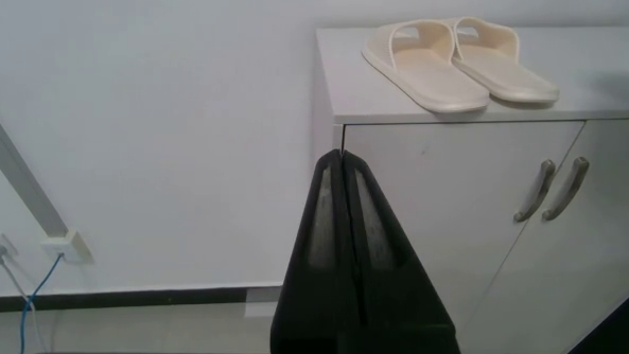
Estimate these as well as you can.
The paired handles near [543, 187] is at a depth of 34.9 cm.
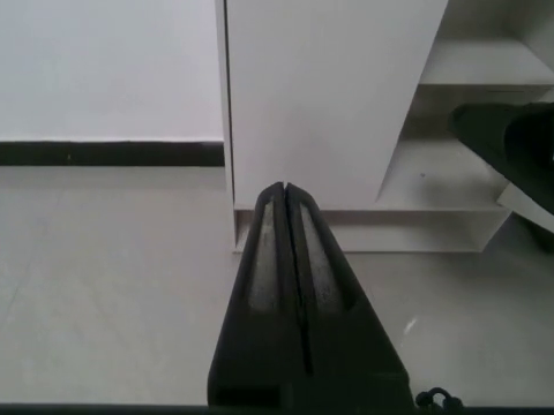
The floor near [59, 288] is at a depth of 60.8 cm.
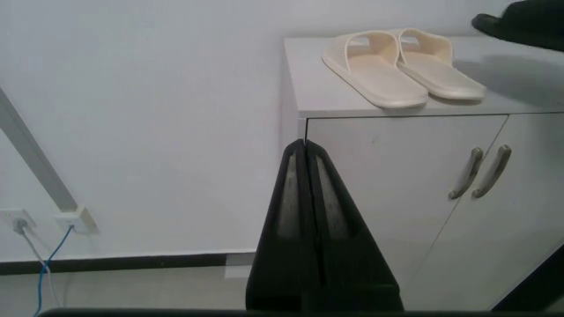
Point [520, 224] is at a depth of 44.7 cm.
